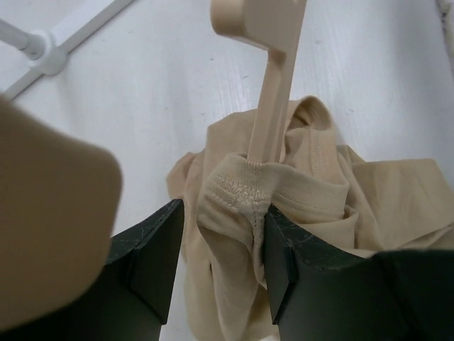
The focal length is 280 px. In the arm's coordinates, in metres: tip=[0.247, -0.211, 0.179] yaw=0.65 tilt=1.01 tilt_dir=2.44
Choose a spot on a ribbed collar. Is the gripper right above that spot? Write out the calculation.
Ribbed collar: pixel (241, 192)
Going straight down, the gripper lands at: (218, 204)
Offset right in the picture ≈ 0.016 m
Offset up in the picture ≈ 0.006 m
Picture right, in the arm's axes = (cos(yaw), sin(yaw)) = (cos(0.65), sin(0.65)) = (0.796, 0.605)
Picture up, in the arm's axes = (-sin(yaw), cos(yaw)) = (-0.605, 0.796)
Move = offset right × picture right + offset up × picture up = 0.016 × (0.796, 0.605) + 0.006 × (-0.605, 0.796) = (0.009, 0.014) m
Target = tip + move = (0.247, -0.211) + (0.009, 0.014) = (0.256, -0.197) m
Length of the move = √(0.009² + 0.014²) = 0.017 m
Lined up (within 0.02 m)? 0.017 < 0.02, so yes
